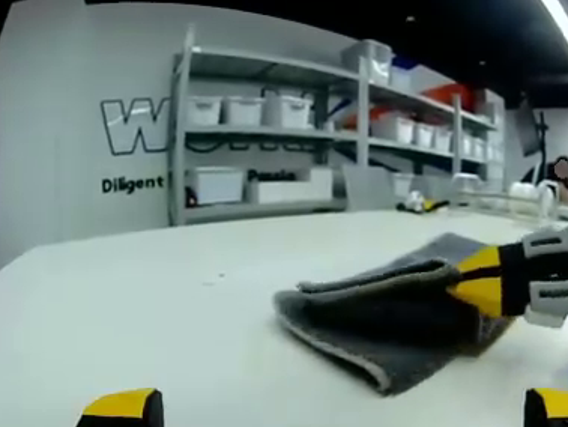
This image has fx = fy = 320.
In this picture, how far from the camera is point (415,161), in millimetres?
3860 mm
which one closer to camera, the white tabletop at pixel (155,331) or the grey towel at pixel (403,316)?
the grey towel
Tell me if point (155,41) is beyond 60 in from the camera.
yep
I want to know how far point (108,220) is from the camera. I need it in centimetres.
233.4 cm
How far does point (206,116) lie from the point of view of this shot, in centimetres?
219.7 cm
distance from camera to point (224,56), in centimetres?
211.5 cm
